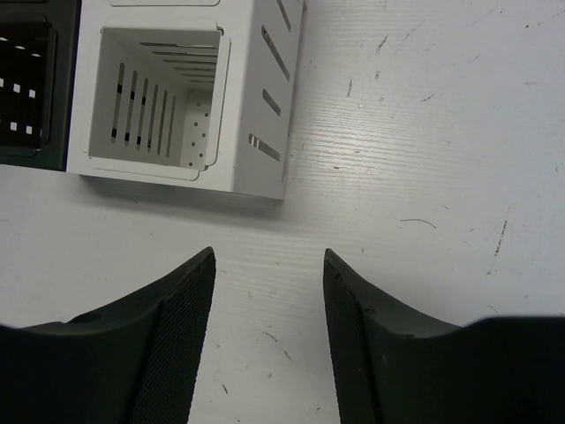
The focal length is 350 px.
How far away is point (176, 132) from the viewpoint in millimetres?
289

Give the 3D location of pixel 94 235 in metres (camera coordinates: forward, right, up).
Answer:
(0.348, -0.191, -0.018)

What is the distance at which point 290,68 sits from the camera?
0.269m

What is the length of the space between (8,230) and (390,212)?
15.62 inches

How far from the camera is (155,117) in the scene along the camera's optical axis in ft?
0.849

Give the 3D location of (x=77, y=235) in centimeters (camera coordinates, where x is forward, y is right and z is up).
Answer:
(35.3, -21.1, -1.9)

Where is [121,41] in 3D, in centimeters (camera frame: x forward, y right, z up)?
(20.8, -9.8, 10.7)

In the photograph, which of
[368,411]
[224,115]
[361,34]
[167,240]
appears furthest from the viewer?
[167,240]

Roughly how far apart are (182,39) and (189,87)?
0.093 metres

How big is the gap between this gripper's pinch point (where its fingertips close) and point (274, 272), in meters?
0.165

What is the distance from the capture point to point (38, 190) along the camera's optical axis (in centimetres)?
36.1

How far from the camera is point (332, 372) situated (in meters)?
0.302

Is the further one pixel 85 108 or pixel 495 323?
pixel 85 108

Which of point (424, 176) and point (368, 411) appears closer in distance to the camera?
point (368, 411)

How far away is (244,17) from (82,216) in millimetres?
274

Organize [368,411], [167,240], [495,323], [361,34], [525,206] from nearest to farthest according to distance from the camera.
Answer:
[495,323], [368,411], [525,206], [361,34], [167,240]

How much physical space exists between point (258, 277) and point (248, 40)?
200 mm

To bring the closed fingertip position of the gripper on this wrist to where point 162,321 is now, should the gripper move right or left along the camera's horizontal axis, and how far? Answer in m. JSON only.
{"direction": "left", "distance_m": 0.023}

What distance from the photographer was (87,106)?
0.654 feet

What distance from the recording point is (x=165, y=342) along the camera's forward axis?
8.7cm

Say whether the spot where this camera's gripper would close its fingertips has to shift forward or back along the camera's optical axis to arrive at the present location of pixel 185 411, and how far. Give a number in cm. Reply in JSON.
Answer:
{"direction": "back", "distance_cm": 4.2}

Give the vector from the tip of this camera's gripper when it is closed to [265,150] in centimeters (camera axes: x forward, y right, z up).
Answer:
(8.0, -0.5, 6.1)

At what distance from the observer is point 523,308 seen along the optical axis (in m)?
0.270

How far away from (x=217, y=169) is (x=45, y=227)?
0.926 ft

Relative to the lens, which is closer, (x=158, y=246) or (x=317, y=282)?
(x=317, y=282)

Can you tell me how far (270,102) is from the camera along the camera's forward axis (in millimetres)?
229

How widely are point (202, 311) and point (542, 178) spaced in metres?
0.277
